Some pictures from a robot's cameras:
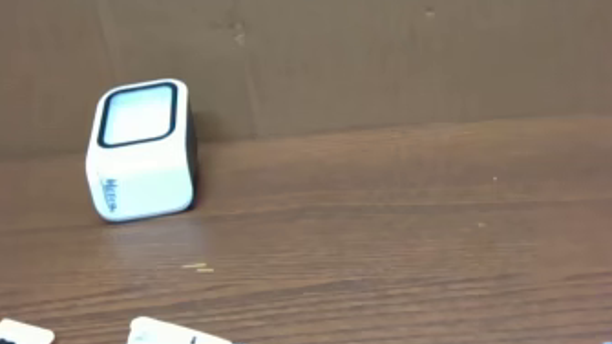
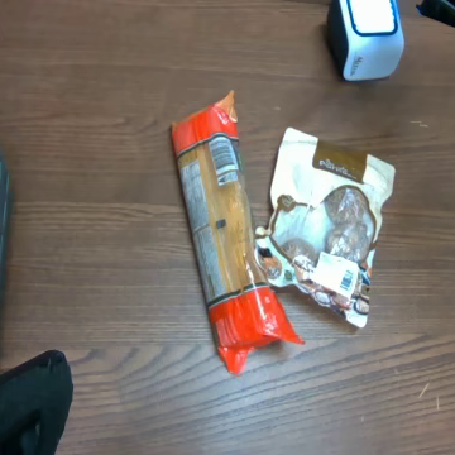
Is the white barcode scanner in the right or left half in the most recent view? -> Right
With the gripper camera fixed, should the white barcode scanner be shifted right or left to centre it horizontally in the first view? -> Right
